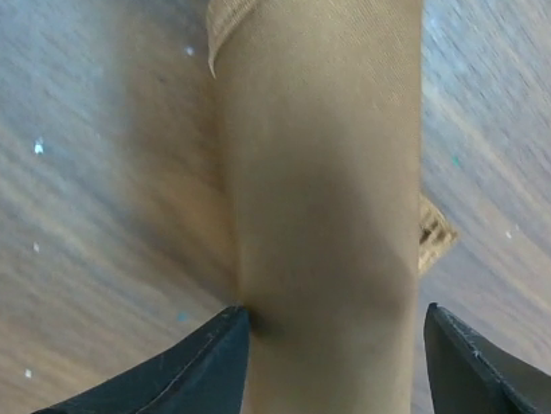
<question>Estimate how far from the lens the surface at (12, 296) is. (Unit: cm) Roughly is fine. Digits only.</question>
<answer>16</answer>
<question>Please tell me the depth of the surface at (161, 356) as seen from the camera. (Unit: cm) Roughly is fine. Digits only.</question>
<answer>11</answer>
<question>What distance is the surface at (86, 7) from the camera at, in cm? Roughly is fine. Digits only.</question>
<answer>13</answer>
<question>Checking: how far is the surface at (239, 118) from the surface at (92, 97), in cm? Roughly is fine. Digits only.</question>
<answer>4</answer>
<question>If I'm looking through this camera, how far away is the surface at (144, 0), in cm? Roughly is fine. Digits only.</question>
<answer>13</answer>
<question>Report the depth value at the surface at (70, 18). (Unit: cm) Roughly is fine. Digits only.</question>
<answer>13</answer>
